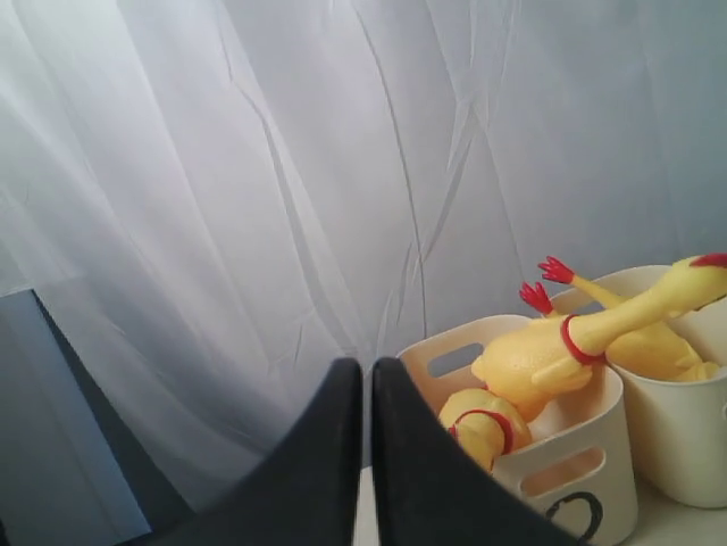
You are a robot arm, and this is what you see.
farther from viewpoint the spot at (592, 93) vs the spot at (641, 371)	The spot at (592, 93)
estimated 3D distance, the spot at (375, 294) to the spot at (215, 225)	248 mm
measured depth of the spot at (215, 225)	771 mm
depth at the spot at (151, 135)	730 mm
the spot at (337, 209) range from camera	775 mm
